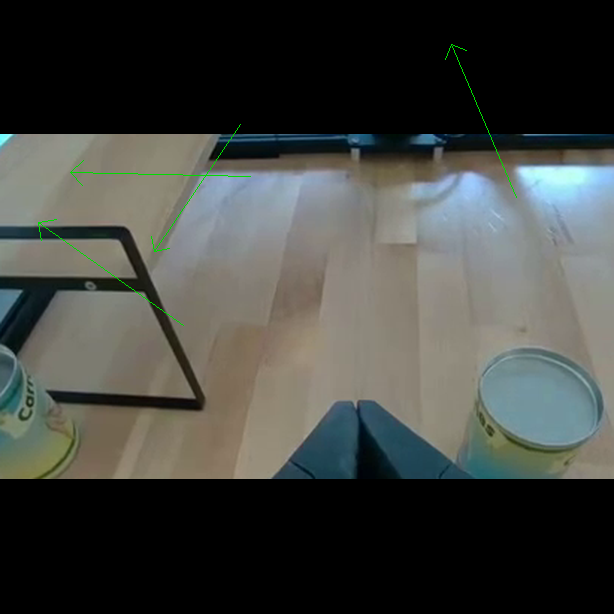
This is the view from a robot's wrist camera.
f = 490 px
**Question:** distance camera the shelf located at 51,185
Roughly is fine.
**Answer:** approx. 385 mm

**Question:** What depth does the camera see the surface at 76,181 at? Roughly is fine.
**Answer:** approx. 386 mm

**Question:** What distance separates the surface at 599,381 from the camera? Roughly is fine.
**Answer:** approx. 386 mm

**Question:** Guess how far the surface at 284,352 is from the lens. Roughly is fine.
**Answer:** approx. 437 mm

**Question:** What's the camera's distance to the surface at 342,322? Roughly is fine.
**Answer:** approx. 455 mm

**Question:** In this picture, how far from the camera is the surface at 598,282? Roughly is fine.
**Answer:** approx. 461 mm

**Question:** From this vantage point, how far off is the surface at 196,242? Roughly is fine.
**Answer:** approx. 559 mm

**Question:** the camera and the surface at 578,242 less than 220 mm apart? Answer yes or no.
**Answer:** no

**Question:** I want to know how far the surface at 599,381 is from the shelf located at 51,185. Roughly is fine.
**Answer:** approx. 465 mm

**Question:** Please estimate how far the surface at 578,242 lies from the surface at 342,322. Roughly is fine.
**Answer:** approx. 266 mm

